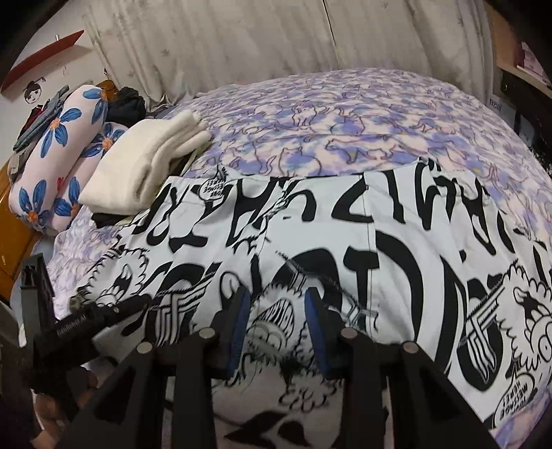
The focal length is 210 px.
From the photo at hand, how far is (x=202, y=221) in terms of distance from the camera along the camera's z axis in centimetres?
26.6

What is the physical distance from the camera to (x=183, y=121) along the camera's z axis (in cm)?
36.3

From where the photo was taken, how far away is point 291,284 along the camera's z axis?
5.96 inches

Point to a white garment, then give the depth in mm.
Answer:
(310,235), 167 mm

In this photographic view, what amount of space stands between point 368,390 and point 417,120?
500mm

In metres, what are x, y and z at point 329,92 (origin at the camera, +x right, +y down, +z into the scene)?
(0.154, -0.429, 0.506)

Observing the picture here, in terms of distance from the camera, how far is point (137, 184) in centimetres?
30.0

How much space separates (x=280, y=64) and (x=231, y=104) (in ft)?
1.893

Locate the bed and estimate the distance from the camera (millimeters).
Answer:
(362,114), 380 millimeters

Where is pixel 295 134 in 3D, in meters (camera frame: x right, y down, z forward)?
(0.035, -0.204, 0.382)

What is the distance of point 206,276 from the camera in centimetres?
20.1

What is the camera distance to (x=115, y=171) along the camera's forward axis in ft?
1.107

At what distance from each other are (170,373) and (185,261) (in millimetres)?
181

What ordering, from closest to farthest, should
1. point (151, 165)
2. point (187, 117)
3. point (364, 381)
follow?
point (364, 381) → point (151, 165) → point (187, 117)

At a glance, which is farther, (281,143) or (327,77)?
(327,77)

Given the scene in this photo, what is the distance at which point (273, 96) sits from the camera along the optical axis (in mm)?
582

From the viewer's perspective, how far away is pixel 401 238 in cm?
15.0

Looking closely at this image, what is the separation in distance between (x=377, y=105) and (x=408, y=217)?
0.402m

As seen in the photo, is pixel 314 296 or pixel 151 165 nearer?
pixel 314 296
